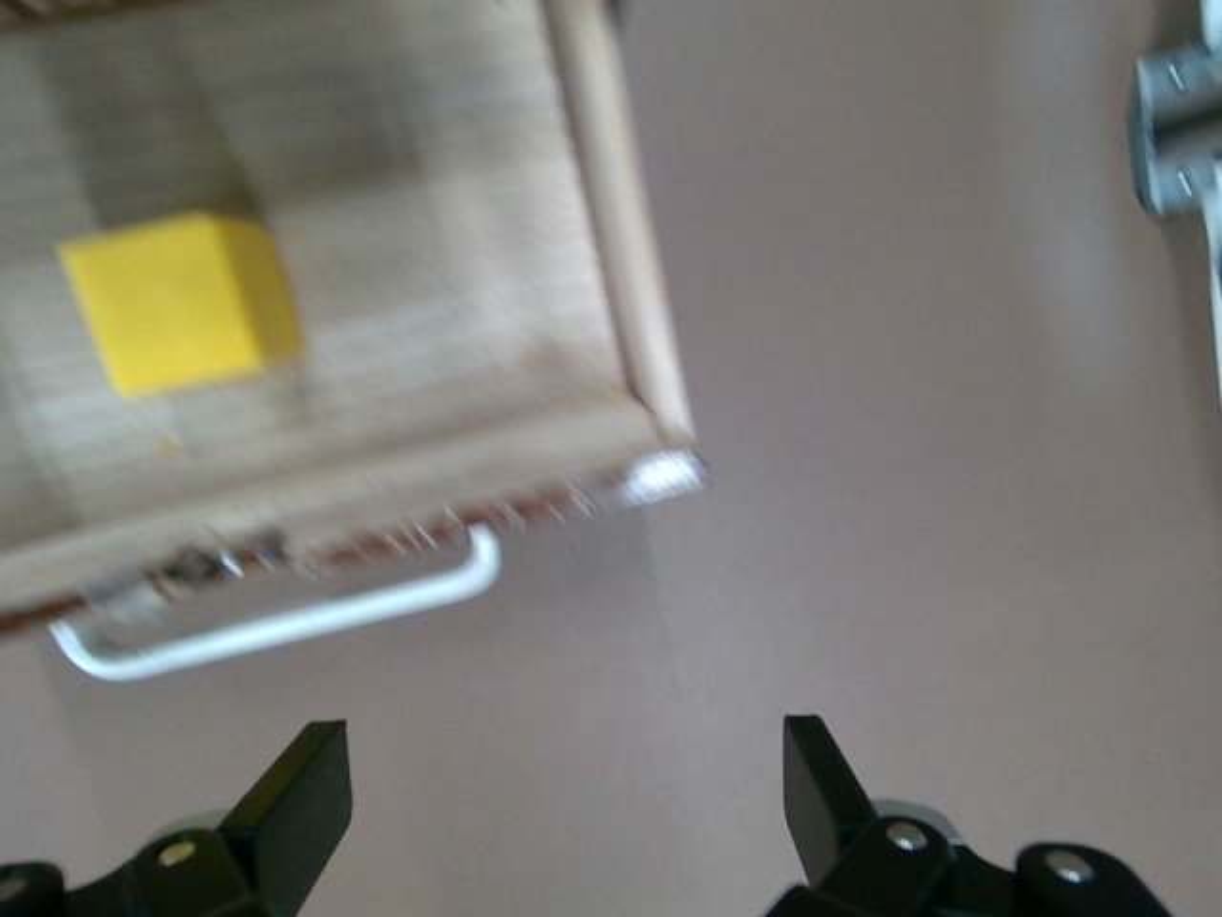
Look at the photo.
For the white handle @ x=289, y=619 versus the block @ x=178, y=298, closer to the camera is the block.
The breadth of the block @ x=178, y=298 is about 2.7 inches.
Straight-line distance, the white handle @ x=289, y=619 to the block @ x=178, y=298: 9.3 inches.
